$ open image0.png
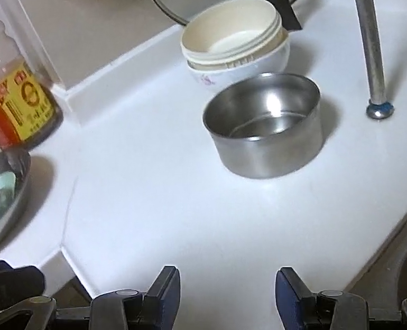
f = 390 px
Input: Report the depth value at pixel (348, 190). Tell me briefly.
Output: Around 12.4 inches.
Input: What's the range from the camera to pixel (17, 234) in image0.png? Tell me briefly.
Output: Looks like 16.7 inches.
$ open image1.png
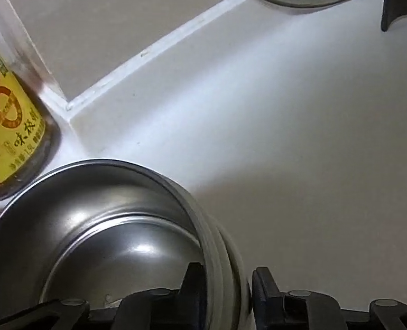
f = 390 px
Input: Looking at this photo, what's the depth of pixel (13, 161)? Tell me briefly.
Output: Pixel (13, 161) sits about 13.5 inches away.
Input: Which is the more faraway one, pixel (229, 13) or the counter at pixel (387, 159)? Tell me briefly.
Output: That would be pixel (229, 13).
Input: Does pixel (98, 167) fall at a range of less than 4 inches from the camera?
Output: no
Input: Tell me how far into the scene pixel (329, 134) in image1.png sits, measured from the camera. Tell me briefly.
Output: That's 11.2 inches.
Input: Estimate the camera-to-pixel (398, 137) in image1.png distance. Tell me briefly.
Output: About 10.3 inches.
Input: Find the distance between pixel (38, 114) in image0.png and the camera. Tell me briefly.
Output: It's about 22.5 inches away.
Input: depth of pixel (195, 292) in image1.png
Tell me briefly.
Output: 4.1 inches or so.
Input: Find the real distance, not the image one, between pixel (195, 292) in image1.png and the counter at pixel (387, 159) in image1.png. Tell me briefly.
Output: 7.8 inches
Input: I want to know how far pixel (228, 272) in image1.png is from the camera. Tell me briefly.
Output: About 4.7 inches.
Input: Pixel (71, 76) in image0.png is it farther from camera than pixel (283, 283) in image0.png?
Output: yes
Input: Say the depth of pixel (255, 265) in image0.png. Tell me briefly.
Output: Pixel (255, 265) in image0.png sits about 11.4 inches away.
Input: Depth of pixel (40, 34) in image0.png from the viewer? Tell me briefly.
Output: Looks like 19.6 inches.
